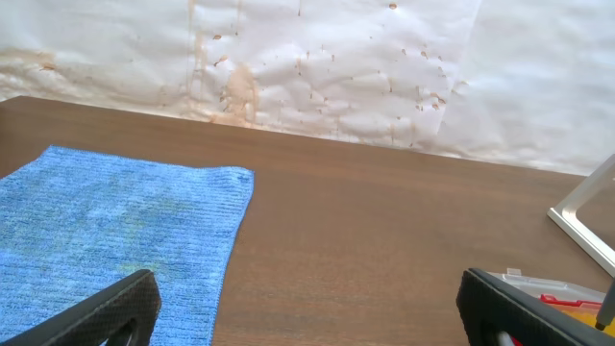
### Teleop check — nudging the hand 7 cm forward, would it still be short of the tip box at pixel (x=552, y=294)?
yes

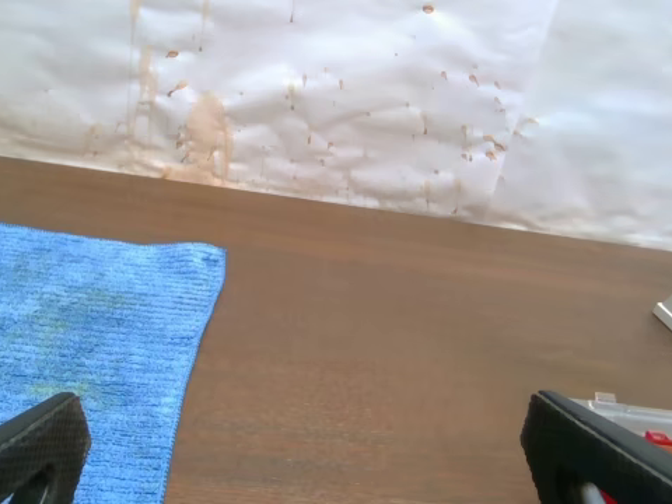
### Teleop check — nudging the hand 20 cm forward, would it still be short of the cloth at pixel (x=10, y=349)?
no

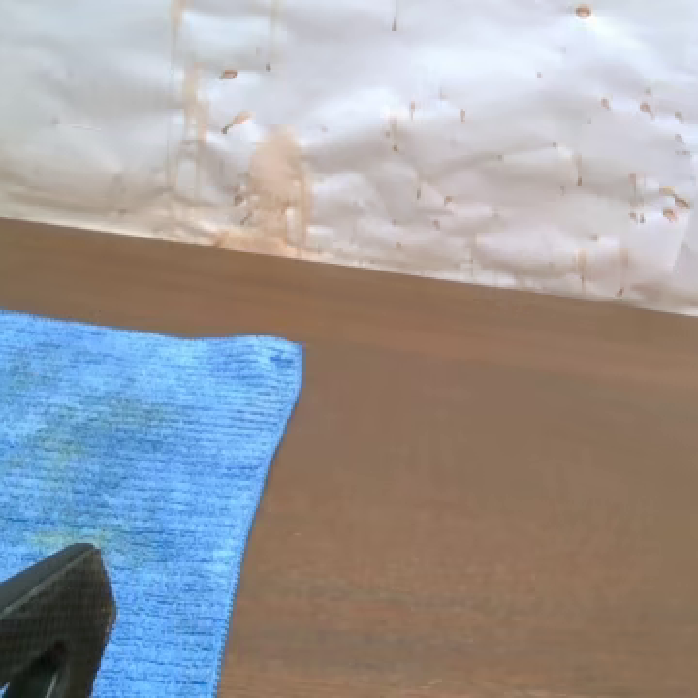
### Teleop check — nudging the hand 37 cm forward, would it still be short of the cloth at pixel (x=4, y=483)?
no

